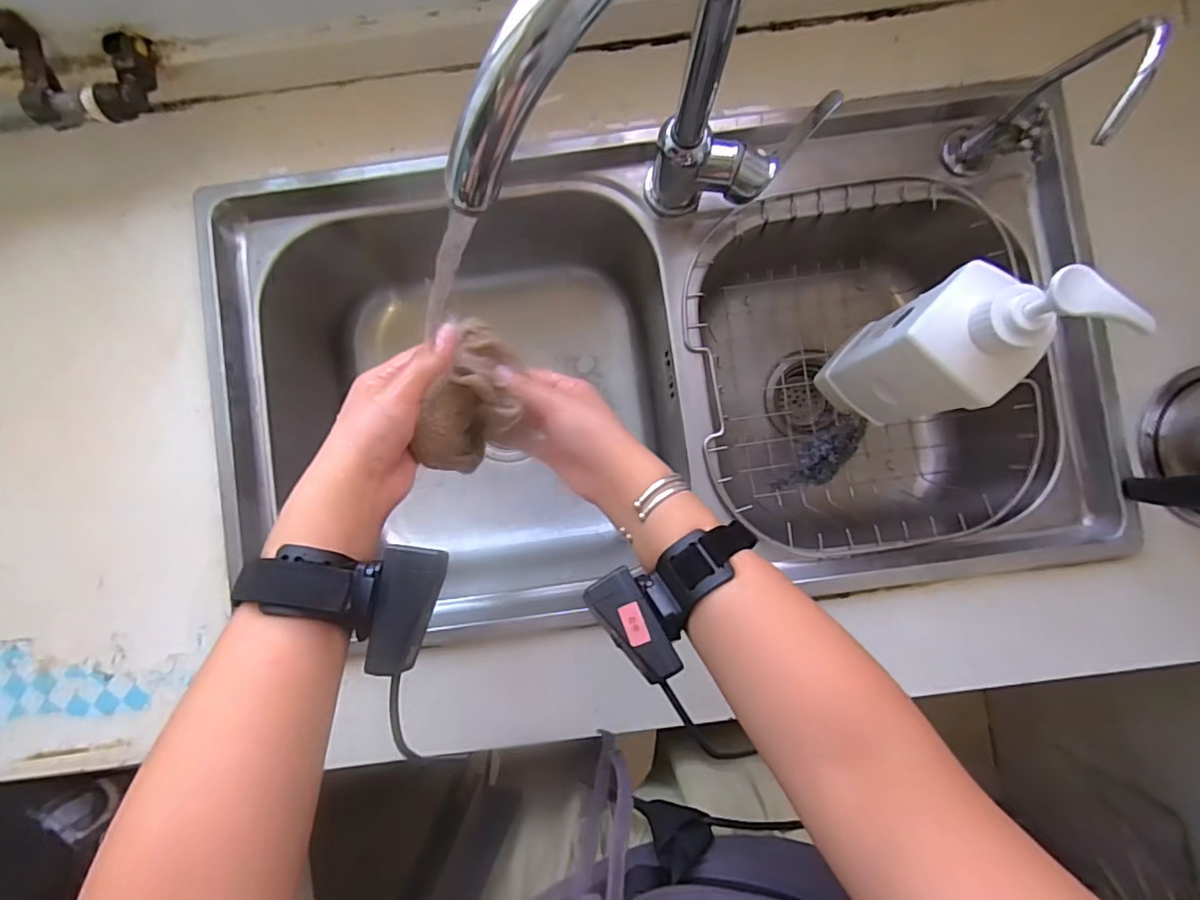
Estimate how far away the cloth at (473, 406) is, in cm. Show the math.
Opposite edges: (491, 330), (429, 469)
True size ≈ 11.0 cm
Size in the image = √((491 - 429)² + (469 - 330)²) = 152 px
Focal length ≈ 570 px
Distance from the camera = focal length · true size / size in the image = 570 · 11.0 / 152 = 41.2 cm
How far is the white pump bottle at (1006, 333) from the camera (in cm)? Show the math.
Opposite edges: (831, 404), (1102, 278)
True size ≈ 22.9 cm
Size in the image = √((1102 - 831)² + (404 - 278)²) = 299 px
Distance from the camera = focal length · true size / size in the image = 570 · 22.9 / 299 = 43.7 cm
